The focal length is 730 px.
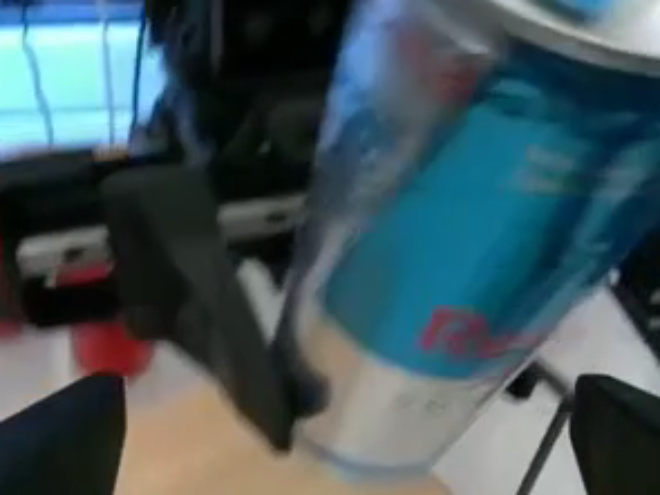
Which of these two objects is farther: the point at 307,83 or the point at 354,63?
the point at 307,83

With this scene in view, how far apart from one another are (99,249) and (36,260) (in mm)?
19

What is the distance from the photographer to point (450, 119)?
0.092 m

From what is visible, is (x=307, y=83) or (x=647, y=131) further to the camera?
(x=307, y=83)

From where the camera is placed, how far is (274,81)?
0.215 meters

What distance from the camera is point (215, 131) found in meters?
0.210

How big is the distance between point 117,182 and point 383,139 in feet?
0.347

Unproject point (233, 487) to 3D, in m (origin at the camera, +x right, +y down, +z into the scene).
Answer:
(-0.058, 0.144, 0.426)

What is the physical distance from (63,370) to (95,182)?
396 millimetres

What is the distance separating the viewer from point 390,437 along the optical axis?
0.145 metres

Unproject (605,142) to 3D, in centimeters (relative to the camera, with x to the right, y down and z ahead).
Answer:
(3.1, -1.2, 8.8)

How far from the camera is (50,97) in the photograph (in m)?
2.343

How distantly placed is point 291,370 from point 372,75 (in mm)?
72

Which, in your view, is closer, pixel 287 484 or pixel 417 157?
pixel 417 157

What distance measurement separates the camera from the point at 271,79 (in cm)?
21.5

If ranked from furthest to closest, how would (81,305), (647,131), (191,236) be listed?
(81,305) > (191,236) > (647,131)

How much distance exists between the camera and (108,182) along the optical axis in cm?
19.0

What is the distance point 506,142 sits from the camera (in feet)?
0.297

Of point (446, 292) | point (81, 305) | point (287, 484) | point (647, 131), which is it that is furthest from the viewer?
point (287, 484)

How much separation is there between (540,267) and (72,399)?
67 mm

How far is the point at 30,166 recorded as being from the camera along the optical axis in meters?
0.185

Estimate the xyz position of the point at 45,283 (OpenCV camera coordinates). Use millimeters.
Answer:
(-83, 10, 203)
